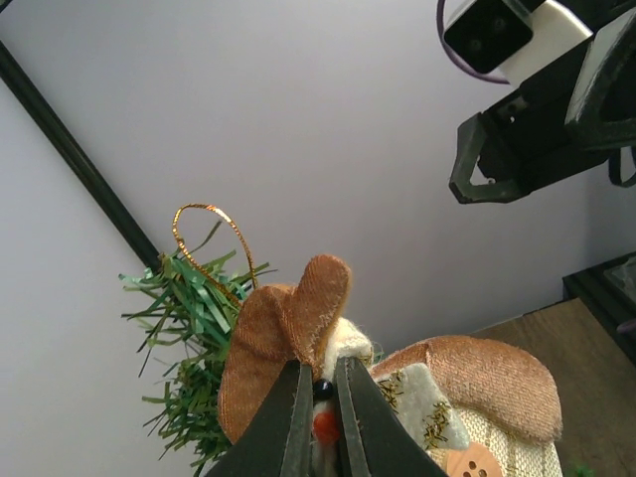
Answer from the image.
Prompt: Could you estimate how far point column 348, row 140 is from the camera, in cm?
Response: 70cm

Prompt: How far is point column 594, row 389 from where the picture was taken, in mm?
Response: 523mm

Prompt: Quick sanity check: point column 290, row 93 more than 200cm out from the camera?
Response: Nope

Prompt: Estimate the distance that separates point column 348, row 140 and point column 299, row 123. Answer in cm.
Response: 9cm

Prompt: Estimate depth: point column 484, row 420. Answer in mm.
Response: 101mm

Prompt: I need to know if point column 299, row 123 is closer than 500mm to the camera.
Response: Nope

